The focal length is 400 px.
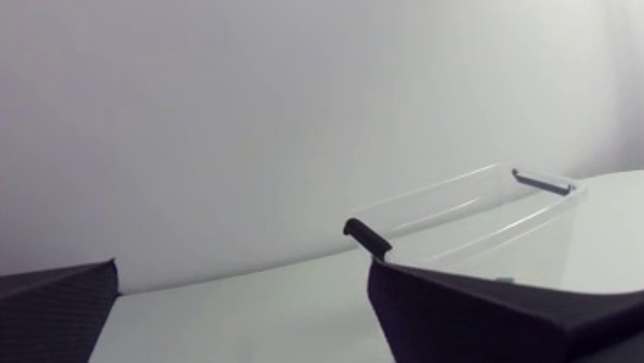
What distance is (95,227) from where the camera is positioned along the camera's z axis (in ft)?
2.354

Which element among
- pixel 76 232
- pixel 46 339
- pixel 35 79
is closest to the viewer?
pixel 46 339

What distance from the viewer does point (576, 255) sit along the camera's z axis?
1.904ft

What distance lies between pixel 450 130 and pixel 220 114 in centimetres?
47.4

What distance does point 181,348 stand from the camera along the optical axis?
55.8 centimetres

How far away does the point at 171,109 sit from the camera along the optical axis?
0.695 metres

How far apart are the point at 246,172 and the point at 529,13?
75.0 centimetres

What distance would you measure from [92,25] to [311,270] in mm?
643

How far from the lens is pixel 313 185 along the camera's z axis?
0.782 m

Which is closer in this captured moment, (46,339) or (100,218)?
(46,339)

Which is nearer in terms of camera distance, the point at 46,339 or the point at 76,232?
the point at 46,339

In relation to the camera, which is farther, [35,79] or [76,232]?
[76,232]

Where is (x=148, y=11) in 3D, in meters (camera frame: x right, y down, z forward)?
(-0.313, -0.321, 0.641)

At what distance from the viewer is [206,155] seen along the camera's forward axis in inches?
28.68

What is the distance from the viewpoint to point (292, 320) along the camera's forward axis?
606 millimetres

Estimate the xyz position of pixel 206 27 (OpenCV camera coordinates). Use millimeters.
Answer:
(-206, -287, 672)

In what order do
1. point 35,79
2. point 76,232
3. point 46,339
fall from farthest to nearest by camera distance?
point 76,232 > point 35,79 > point 46,339

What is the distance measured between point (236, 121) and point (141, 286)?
40.7 centimetres

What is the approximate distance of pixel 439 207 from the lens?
54.6 cm

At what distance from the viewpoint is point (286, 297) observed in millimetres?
677

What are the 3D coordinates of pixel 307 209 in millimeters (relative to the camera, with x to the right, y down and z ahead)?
(-27, 56, 792)

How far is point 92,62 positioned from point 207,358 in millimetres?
576

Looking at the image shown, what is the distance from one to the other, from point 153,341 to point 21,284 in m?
0.621
